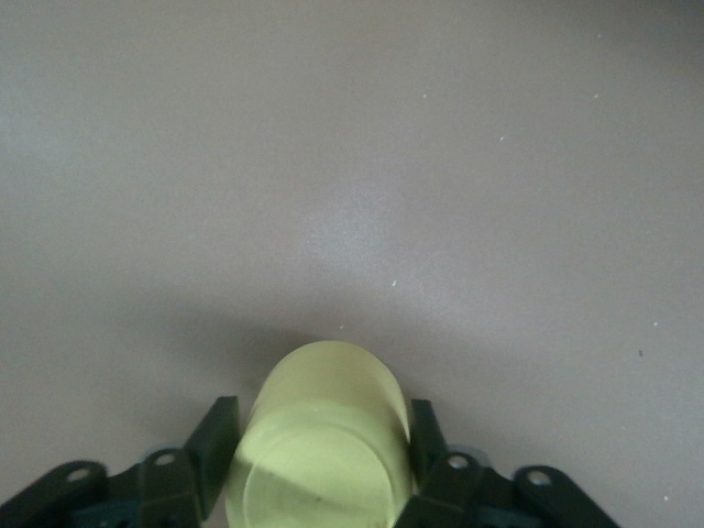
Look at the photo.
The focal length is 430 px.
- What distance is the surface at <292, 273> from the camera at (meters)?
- Around 0.210 meters
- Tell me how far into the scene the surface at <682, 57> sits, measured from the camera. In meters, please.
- Around 0.223 meters
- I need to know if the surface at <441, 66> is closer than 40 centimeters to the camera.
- Yes
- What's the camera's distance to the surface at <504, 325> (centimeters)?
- Around 20.9 centimeters
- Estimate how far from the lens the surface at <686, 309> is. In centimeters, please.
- Around 21.0 centimeters
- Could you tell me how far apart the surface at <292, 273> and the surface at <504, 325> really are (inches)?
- Around 4.2 inches
